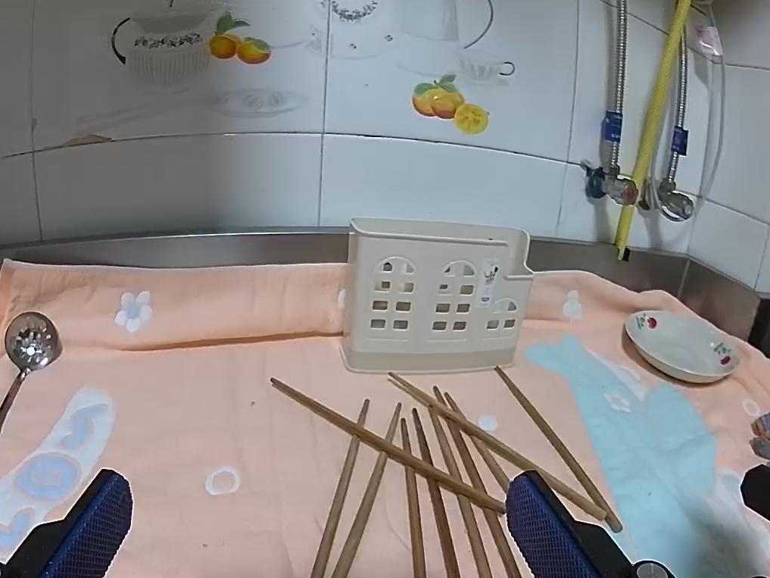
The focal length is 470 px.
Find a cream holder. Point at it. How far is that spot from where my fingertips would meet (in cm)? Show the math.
Where the fingertips would meet: at (318, 465), depth ≈ 13.1 cm
Cream holder: at (436, 301), depth ≈ 43.6 cm
Ahead = object depth − fingertip depth = 43.6 − 13.1 = 30.5 cm
Right of the fingertips ≈ 11.2 cm
Down from the fingertips ≈ -7.5 cm
Distance = √(ahead² + right² + down²) = √(30.5² + 11.2² + (-7.5)²) = 33.3 cm
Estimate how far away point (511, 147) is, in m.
0.511
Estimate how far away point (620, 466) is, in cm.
33.8
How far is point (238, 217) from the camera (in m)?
0.505
